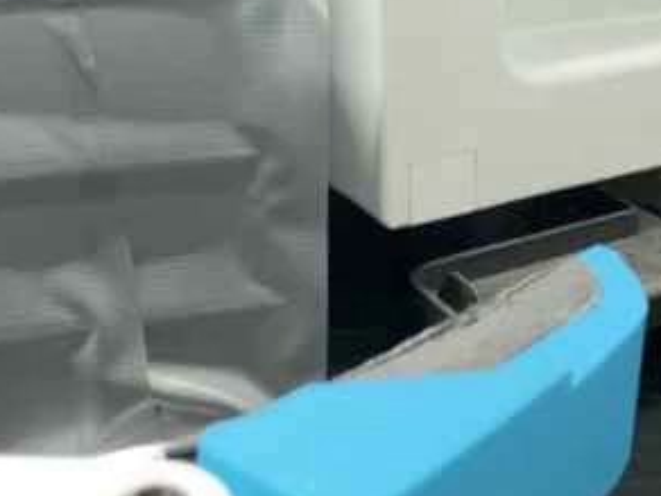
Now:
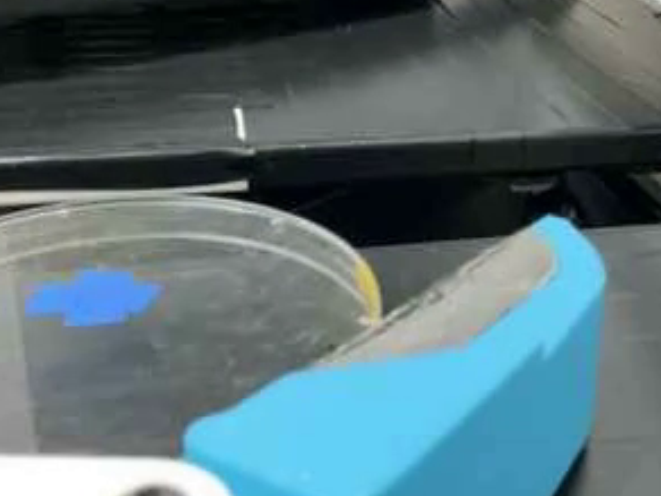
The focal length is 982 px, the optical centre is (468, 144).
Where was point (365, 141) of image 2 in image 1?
out of view
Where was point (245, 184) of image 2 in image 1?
out of view
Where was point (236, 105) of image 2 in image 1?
out of view
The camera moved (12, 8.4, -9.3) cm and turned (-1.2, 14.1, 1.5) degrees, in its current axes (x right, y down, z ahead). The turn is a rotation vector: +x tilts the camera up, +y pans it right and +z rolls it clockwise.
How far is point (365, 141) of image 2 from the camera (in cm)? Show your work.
Match in image 1: out of view, so can't triangulate
Depth ~ 29.8 cm
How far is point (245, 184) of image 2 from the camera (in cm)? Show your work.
Match in image 1: out of view, so can't triangulate
Depth ~ 28.8 cm
